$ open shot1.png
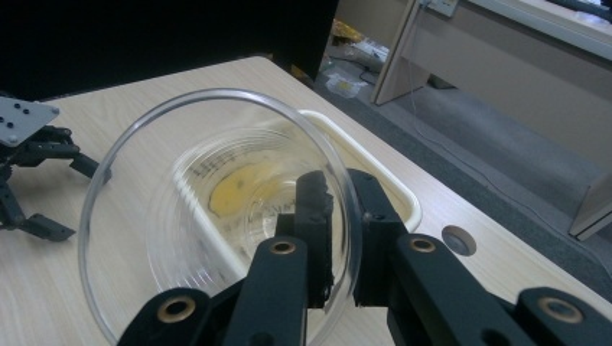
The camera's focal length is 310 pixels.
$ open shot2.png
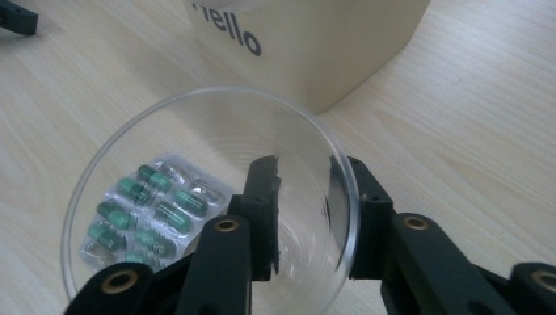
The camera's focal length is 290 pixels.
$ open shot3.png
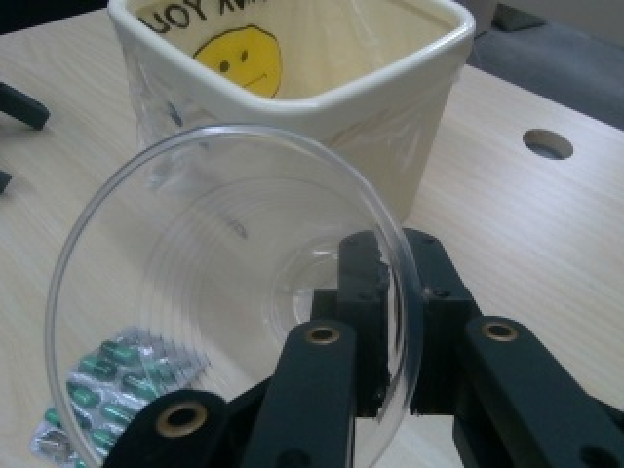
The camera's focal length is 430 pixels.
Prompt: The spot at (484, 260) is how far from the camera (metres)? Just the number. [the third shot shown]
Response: 0.30

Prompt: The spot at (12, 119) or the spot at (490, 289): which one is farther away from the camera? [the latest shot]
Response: spot at (12, 119)

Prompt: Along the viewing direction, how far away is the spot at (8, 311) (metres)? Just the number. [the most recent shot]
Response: 0.28

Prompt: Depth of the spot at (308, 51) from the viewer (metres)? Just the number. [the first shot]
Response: 1.70

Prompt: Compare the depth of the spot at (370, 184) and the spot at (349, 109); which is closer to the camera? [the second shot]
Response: spot at (370, 184)

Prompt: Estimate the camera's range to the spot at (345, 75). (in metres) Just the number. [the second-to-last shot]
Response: 0.18

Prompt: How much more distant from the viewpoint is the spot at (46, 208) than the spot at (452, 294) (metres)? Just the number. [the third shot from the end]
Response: 0.30

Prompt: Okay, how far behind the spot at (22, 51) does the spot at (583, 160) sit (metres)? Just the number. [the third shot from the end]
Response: 1.07

